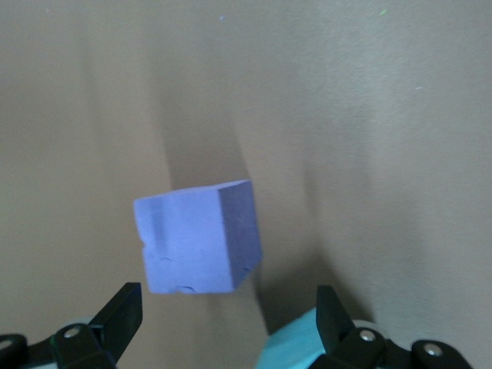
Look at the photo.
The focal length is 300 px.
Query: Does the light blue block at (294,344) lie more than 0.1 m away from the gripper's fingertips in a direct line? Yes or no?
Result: no
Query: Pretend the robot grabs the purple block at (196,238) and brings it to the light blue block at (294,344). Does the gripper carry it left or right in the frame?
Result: right
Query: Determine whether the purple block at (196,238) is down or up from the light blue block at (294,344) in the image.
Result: up
